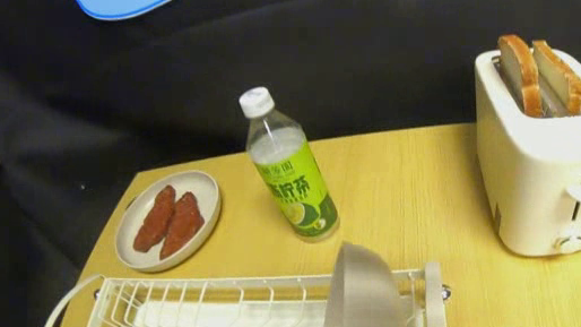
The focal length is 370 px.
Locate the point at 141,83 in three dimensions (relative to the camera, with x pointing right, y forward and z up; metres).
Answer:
(-0.274, 0.617, 0.168)

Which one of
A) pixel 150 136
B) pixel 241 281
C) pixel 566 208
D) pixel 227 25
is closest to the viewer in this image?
pixel 566 208

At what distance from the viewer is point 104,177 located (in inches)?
31.71

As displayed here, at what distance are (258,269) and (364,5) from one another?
42.7 centimetres

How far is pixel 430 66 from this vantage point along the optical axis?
52.9 cm

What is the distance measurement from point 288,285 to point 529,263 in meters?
0.239

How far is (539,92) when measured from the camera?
25.9 centimetres

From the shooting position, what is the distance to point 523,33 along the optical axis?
1.498 feet

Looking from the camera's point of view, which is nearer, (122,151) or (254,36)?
(254,36)

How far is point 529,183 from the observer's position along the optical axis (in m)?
0.246

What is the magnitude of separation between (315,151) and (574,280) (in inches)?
16.60

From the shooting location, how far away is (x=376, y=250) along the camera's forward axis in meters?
0.388

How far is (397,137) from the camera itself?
53.8 centimetres

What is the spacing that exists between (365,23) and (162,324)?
529 mm

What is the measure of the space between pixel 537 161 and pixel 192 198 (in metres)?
0.469

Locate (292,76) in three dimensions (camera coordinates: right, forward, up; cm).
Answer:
(-0.3, 57.7, 15.8)

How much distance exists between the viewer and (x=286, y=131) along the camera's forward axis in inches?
13.73

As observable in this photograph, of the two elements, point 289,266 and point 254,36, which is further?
point 254,36

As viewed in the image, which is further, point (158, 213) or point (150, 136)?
point (150, 136)

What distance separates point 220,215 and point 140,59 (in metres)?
0.337

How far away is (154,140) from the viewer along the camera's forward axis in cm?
71.3

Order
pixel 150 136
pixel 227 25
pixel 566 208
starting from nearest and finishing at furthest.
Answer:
pixel 566 208 → pixel 227 25 → pixel 150 136

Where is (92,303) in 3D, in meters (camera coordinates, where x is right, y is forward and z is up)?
(-0.329, 0.481, -0.222)
